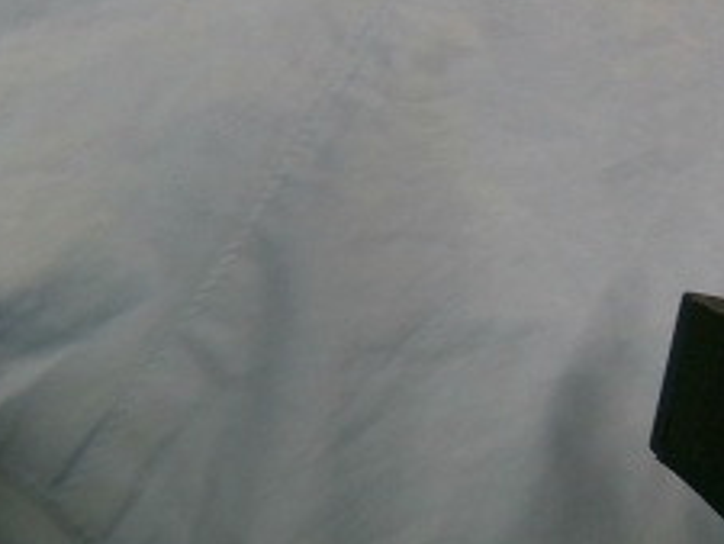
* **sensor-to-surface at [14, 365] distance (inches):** 4.2
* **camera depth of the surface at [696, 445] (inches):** 3.4
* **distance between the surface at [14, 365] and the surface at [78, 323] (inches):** 0.5
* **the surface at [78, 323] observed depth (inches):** 4.3
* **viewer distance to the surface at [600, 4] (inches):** 6.1
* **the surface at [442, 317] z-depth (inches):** 4.8
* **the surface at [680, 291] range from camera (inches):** 5.2
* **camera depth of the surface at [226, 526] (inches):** 4.1
